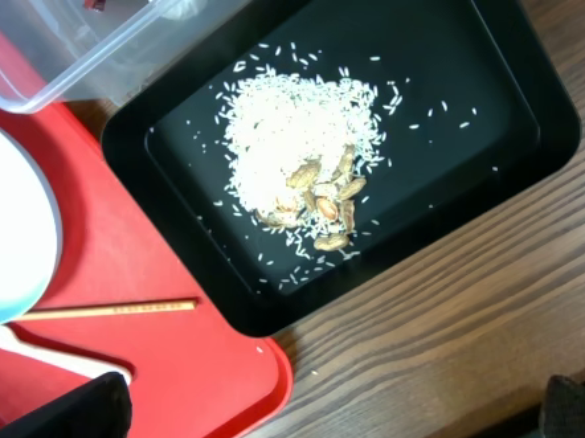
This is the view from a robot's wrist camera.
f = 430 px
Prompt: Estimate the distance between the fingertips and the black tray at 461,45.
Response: around 0.26 meters

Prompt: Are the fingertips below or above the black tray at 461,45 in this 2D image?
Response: below

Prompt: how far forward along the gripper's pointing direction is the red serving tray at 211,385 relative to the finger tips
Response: around 0.22 meters

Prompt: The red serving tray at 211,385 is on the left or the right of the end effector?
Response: left

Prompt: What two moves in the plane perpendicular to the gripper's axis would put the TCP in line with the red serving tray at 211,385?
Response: left by 0.11 meters and down by 0.21 meters

